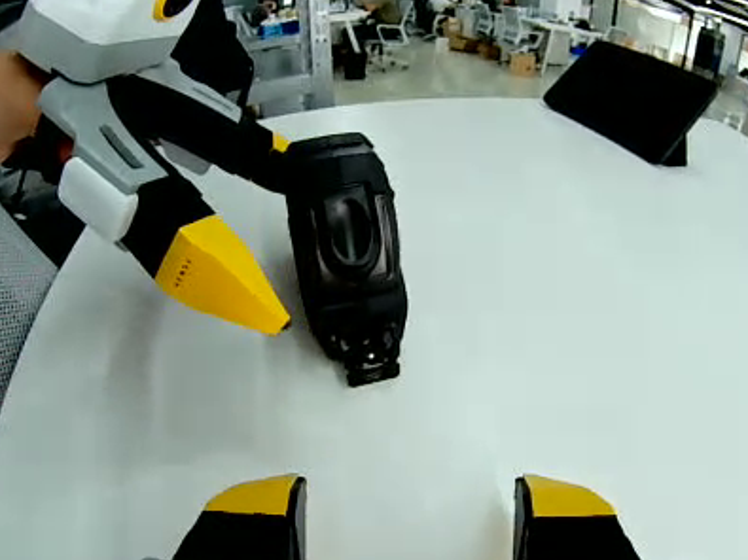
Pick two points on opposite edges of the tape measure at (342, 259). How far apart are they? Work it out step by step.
Physical size ≈ 4.9 cm
Endpoints: (295, 266), (398, 253)
Apparent size = √((398 - 295)² + (266 - 253)²) = 104 px
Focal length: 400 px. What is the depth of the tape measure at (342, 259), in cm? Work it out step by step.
Distance from the camera = focal length · physical size / apparent size = 400 · 4.9 / 104 = 18.8 cm
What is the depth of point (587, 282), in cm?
24.8
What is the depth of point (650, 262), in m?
0.267
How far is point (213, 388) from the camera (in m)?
0.183
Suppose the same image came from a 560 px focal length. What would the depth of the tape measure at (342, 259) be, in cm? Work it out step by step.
Distance from the camera = focal length · physical size / apparent size = 560 · 4.9 / 104 = 26.4 cm
